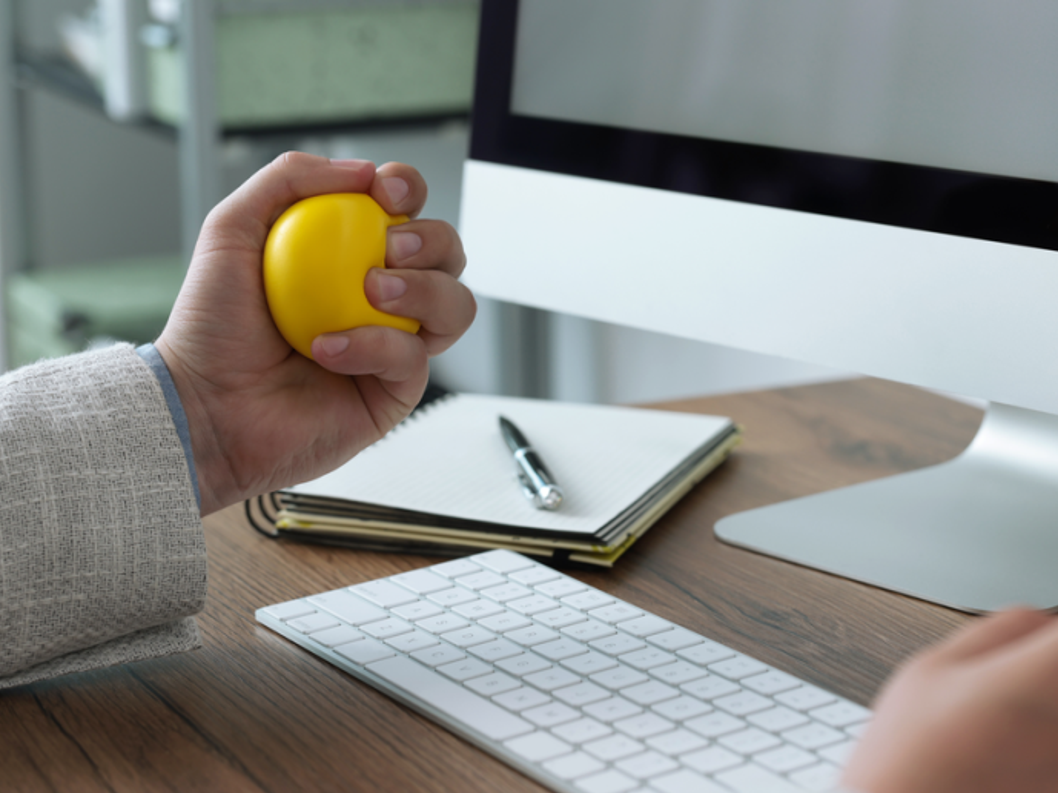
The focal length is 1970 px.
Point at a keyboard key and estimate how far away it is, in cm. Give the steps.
Location: (452, 698)
Edge pixels: (373, 661), (525, 733)
Apparent size = √((525 − 373)² + (733 − 661)²) = 168 px
True size ≈ 5.8 cm
Distance = focal length × true size ÷ apparent size = 1970 × 5.8 ÷ 168 = 68.0 cm
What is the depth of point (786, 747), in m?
0.646
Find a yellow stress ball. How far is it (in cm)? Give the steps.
Location: (327, 268)
Edge pixels: (303, 355), (346, 194)
Apparent size = √((346 − 303)² + (355 − 194)²) = 167 px
True size ≈ 6.5 cm
Distance = focal length × true size ÷ apparent size = 1970 × 6.5 ÷ 167 = 76.7 cm
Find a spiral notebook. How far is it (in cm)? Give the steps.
Location: (482, 489)
Edge pixels: (261, 503), (737, 441)
Apparent size = √((737 − 261)² + (503 − 441)²) = 480 px
True size ≈ 21.5 cm
Distance = focal length × true size ÷ apparent size = 1970 × 21.5 ÷ 480 = 88.2 cm
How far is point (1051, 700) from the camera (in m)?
0.555
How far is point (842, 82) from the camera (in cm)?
80.3
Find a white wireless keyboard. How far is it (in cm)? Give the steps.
Location: (578, 687)
Edge pixels: (258, 612), (837, 763)
Apparent size = √((837 − 258)² + (763 − 612)²) = 598 px
True size ≈ 21.1 cm
Distance = focal length × true size ÷ apparent size = 1970 × 21.1 ÷ 598 = 69.5 cm
